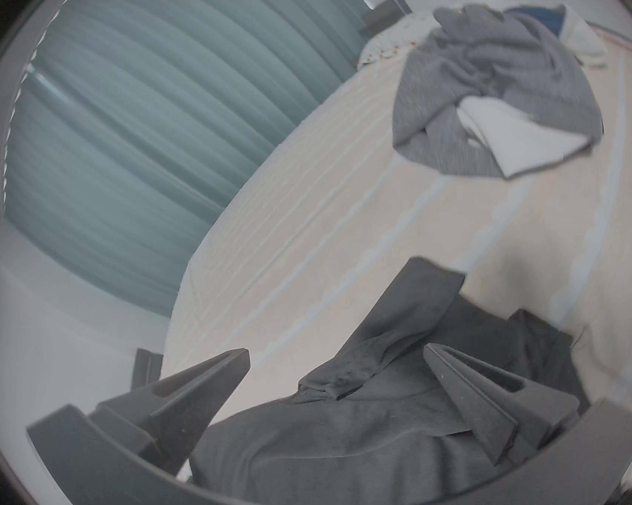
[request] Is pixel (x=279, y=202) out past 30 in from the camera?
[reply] No.
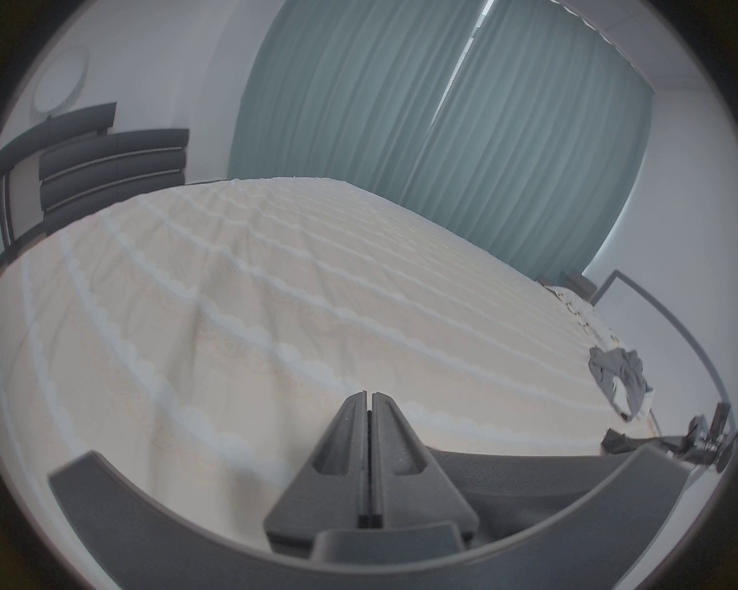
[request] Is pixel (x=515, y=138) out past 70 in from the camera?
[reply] No.
